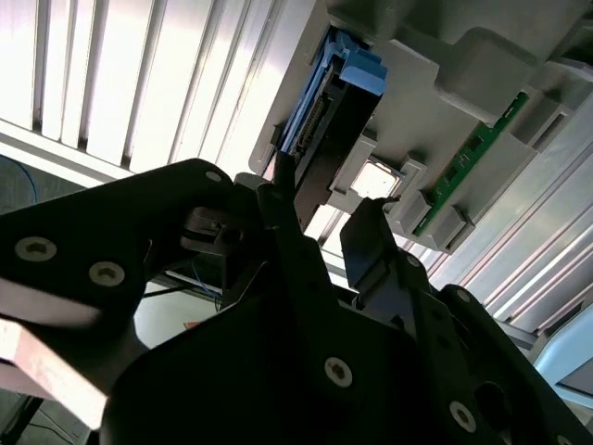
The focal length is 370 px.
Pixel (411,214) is two centimetres above the table.
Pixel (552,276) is zero centimetres above the table.
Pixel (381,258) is twenty centimetres above the table.
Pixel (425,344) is twenty-four centimetres above the table.
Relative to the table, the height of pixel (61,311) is twenty-six centimetres.
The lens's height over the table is thirty centimetres.
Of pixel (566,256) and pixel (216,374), pixel (216,374) is higher.
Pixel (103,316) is twenty-six centimetres above the table.
